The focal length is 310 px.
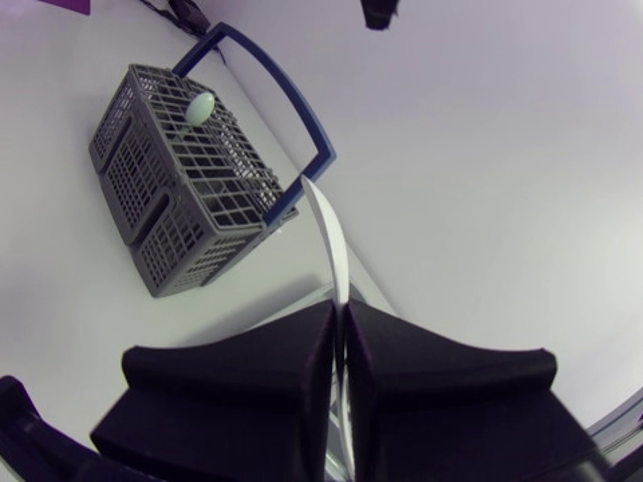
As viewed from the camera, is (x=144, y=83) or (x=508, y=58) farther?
(x=508, y=58)

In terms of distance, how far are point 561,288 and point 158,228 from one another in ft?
2.650

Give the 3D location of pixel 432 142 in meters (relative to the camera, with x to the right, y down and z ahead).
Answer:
(0.263, -0.236, 0.670)

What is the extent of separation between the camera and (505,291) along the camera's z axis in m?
0.633

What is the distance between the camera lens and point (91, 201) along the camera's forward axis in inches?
10.02

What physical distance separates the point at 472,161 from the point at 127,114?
67.9cm

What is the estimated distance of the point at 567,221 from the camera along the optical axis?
550 millimetres

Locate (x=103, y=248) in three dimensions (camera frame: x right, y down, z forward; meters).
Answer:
(-0.214, 0.010, 0.244)

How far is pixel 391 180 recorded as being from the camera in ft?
2.370

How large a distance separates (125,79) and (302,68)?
66.1 centimetres

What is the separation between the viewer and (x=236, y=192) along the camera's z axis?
26.9cm

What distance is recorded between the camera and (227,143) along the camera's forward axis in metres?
0.302

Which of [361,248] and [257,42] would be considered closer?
[361,248]

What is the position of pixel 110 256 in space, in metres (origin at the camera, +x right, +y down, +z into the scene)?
(-0.206, 0.018, 0.246)

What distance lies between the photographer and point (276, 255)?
0.488 m

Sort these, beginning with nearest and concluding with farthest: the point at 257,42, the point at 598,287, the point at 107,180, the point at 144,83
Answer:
1. the point at 144,83
2. the point at 107,180
3. the point at 598,287
4. the point at 257,42

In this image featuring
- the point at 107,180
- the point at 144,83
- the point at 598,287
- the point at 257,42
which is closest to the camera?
the point at 144,83

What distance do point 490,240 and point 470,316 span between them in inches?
7.71

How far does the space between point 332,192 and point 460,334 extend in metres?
0.495

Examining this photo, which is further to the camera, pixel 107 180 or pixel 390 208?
pixel 390 208

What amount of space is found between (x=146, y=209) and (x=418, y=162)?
0.616 meters

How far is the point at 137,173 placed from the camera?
9.60 inches

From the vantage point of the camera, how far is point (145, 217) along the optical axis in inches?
9.64
